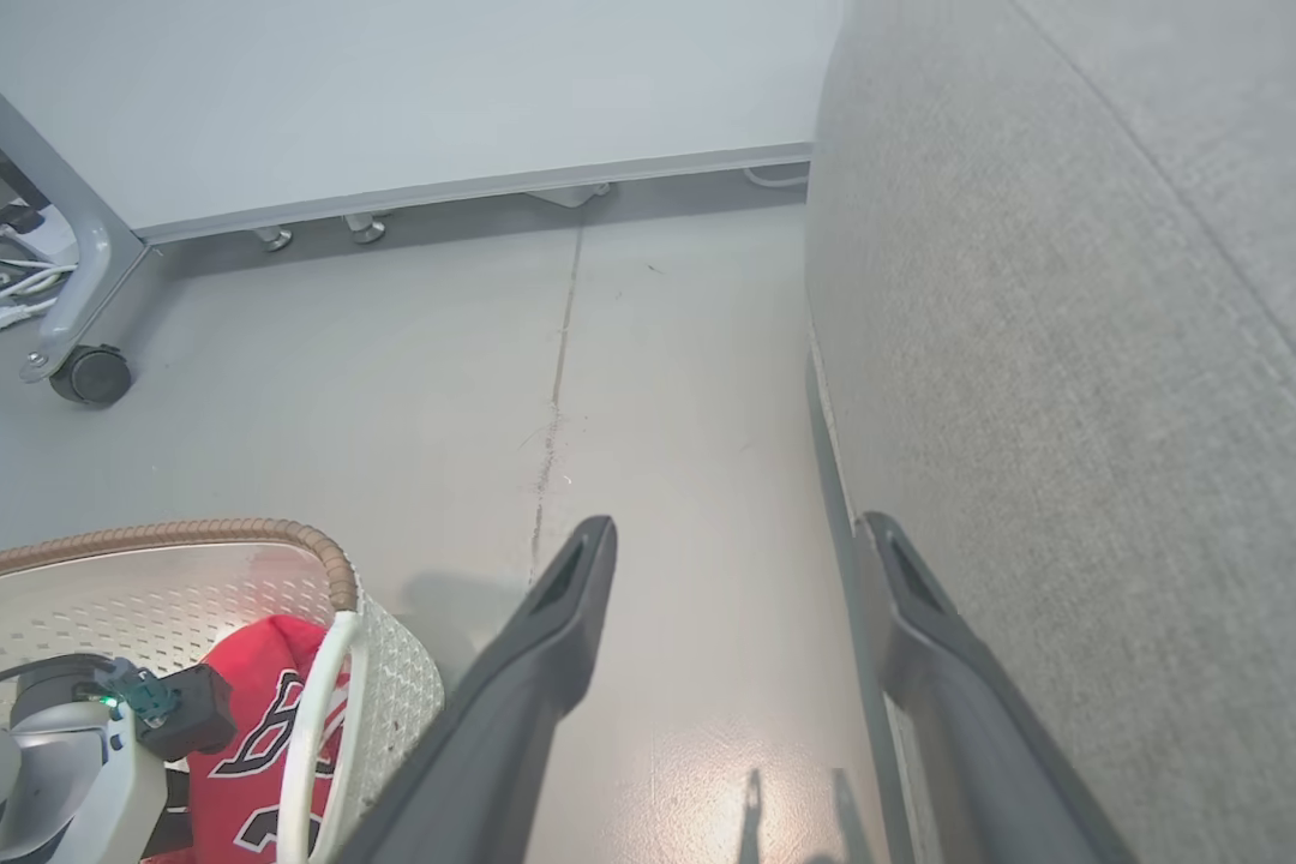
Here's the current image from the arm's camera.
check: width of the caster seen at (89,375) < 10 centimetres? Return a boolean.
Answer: True
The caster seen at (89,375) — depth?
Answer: Around 54 centimetres.
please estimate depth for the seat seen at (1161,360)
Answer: Estimated at 11 centimetres.
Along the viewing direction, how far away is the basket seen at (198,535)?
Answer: Roughly 29 centimetres from the viewpoint.
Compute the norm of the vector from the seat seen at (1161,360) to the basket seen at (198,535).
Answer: My estimate is 40 centimetres.
